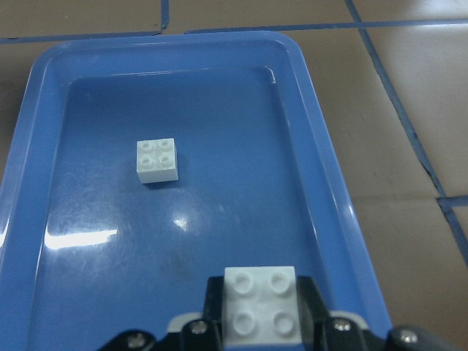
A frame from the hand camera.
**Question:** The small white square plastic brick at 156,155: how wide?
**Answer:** 3.3 centimetres, roughly.

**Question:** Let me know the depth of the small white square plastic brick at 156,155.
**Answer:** 28.9 centimetres.

